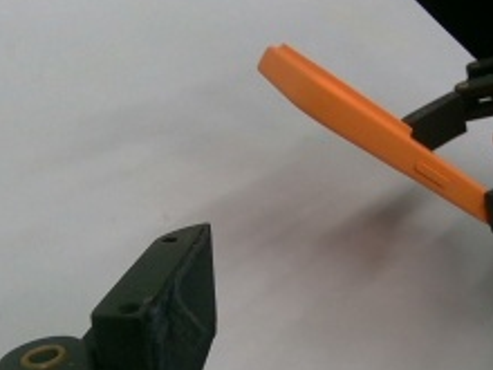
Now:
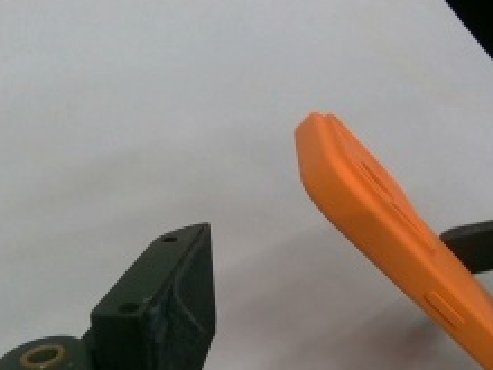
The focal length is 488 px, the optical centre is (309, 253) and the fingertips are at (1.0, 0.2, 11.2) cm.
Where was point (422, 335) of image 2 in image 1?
[400, 215]
